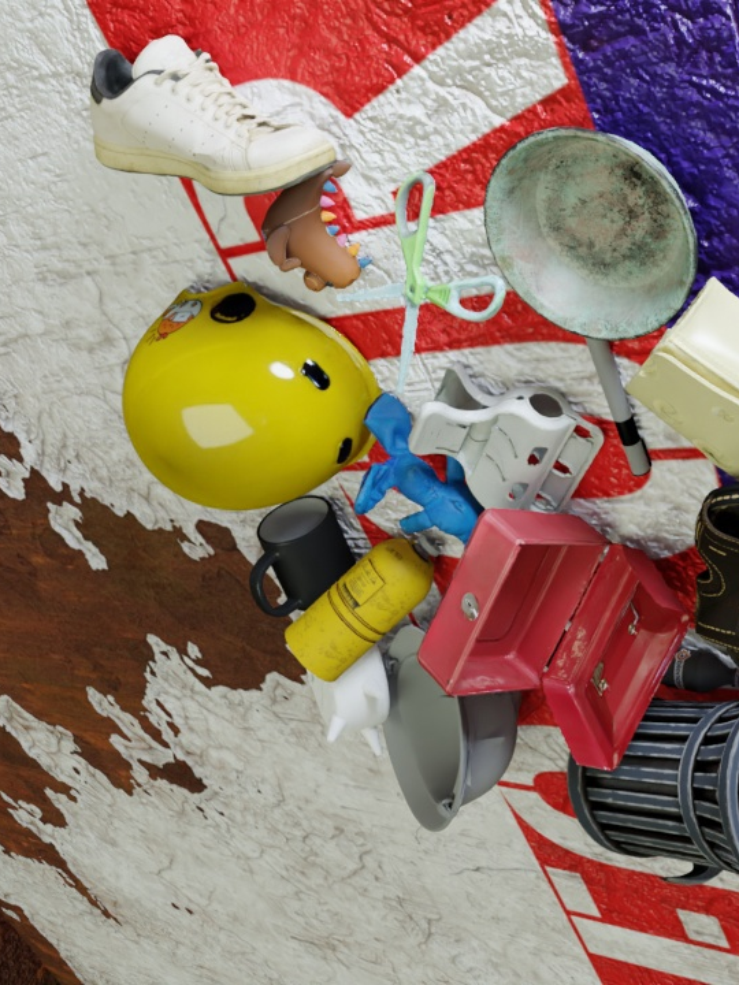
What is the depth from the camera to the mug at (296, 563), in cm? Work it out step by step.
Opposite edges: (251, 596), (353, 552)
Physical size across the line of sight ≈ 10.9 cm
Apparent size = sqrt((353 - 251)^2 + (596 - 552)^2) = 111 px
Focal length ≈ 1260 px
Distance = focal length * physical size / apparent size = 1260 * 10.9 / 111 = 123.7 cm
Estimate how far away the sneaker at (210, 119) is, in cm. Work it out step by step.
Opposite edges: (91, 94), (337, 152)
Physical size across the line of sight ≈ 19.2 cm
Apparent size = sqrt((337 - 91)^2 + (152 - 94)^2) = 253 px
Distance = focal length * physical size / apparent size = 1260 * 19.2 / 253 = 95.6 cm
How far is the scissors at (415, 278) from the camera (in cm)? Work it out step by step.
Opposite edges: (399, 186), (492, 318)
Physical size across the line of sight ≈ 12.2 cm
Apparent size = sqrt((492 - 399)^2 + (318 - 186)^2) = 161 px
Distance = focal length * physical size / apparent size = 1260 * 12.2 / 161 = 95.5 cm
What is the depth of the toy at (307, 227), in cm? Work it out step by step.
Opposite edges: (337, 161), (337, 288)
Physical size across the line of sight ≈ 10.1 cm
Apparent size = 288 - 161 = 127 px
Distance = focal length * physical size / apparent size = 1260 * 10.1 / 127 = 100.2 cm
